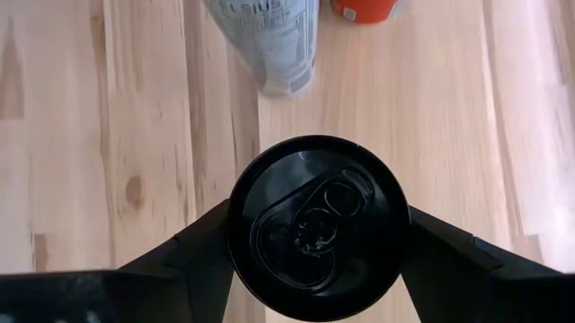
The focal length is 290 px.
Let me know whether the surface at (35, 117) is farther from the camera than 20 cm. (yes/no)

yes

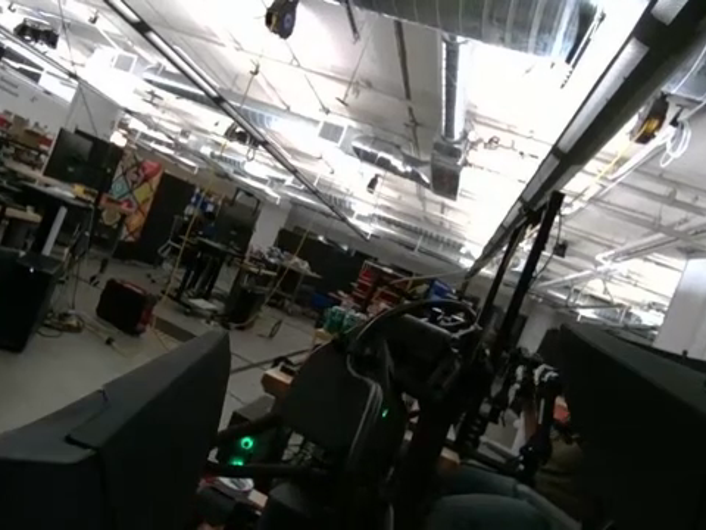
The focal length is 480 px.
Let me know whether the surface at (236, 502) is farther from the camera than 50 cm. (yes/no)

no

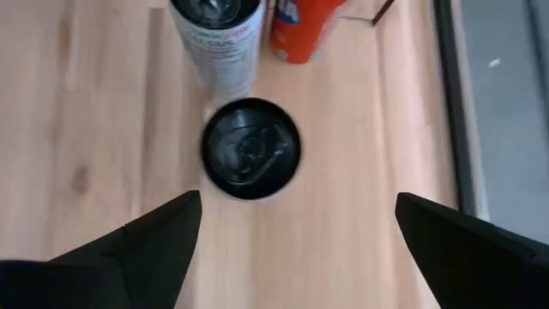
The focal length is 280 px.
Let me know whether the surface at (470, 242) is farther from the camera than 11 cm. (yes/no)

no

